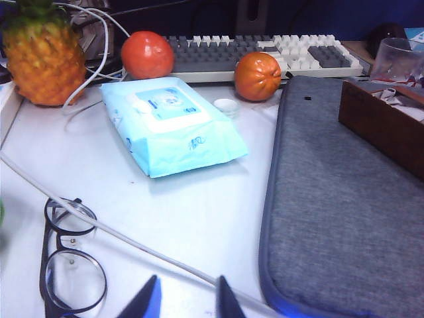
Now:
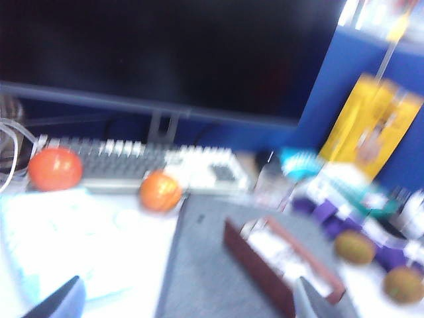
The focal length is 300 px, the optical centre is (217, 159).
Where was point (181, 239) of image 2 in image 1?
[288, 117]
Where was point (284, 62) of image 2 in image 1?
out of view
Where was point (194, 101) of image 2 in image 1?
out of view
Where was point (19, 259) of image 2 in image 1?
[125, 131]
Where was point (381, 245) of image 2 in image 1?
out of view
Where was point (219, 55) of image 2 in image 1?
out of view
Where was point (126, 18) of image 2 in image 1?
out of view
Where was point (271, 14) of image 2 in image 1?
out of view
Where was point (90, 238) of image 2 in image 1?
[190, 114]
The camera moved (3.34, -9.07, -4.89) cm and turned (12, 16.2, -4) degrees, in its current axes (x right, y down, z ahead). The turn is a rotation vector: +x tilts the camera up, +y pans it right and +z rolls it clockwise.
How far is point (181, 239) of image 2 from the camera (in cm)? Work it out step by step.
Same point in image 1: (288, 117)
Lens distortion: small
Without the rotation = (288, 117) rotated by (-12, -16.2, 4) degrees = (202, 183)
Disparity in y = 183 - 239 = -56 px
Pixels from centre = 183 - 159 = 24 px
Depth = (focal length · move down - pixels from centre · move ahead) / disparity = (300 · (-9.07) - 24 · (-4.89)) / (-56) = (-2721 - (-117.36)) / (-56) = -2603.64 / (-56) = 46.5 cm
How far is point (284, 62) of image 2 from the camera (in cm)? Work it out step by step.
Same point in image 1: out of view, so can't triangulate
Depth ≈ 64.1 cm
